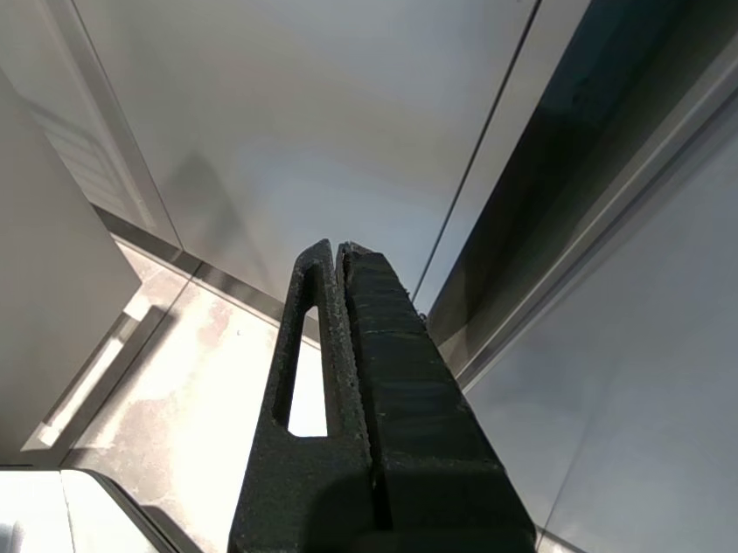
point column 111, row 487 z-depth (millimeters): 512
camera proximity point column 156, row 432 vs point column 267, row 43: point column 267, row 43
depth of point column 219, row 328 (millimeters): 805
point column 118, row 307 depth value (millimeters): 696
